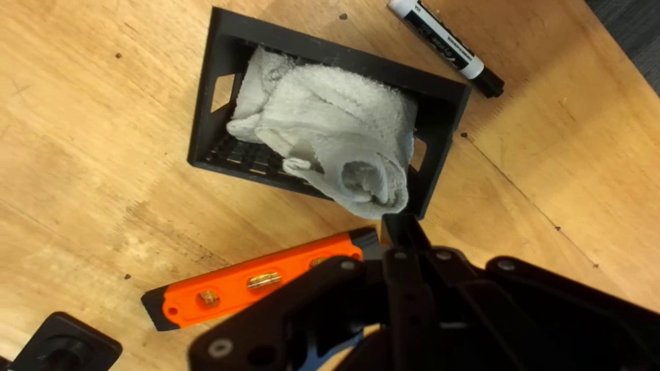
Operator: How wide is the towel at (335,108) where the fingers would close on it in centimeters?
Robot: Around 6 cm
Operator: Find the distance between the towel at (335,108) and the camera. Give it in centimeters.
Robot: Around 20 cm
